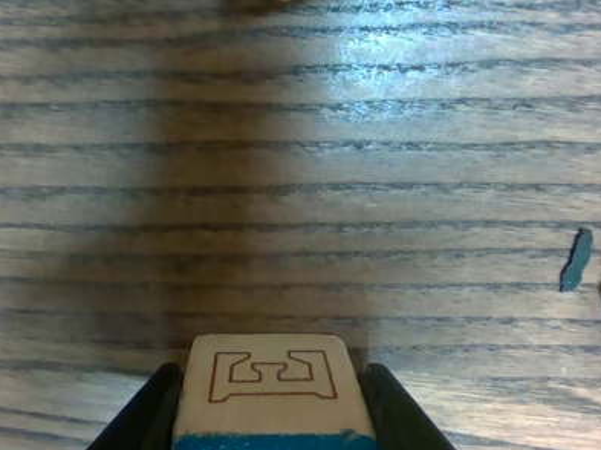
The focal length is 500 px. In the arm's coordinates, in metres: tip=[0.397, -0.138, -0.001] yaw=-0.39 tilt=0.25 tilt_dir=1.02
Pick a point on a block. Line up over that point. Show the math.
Block: at (274, 430)
Spot straight below the gripper: (264, 391)
Error right in the image ≈ 0.001 m
Error up in the image ≈ 0.007 m (measured parallel to the ground, though from here the point appears below the landing spot)
Image right, in the arm's axes = (cos(yaw), sin(yaw)) = (cos(-0.39), sin(-0.39)) = (0.925, -0.380)
Image up, in the arm's axes = (-sin(yaw), cos(yaw)) = (0.380, 0.925)
Move = error right × image right + error up × image up = 0.001 × (0.925, -0.380) + 0.007 × (0.380, 0.925) = (0.004, 0.006) m
Goal = tip + move = (0.397, -0.138) + (0.004, 0.006) = (0.401, -0.132) m
Length of the move = √(0.004² + 0.006²) = 0.007 m
Already lined up (within 0.02 m)? 0.007 < 0.02, so yes
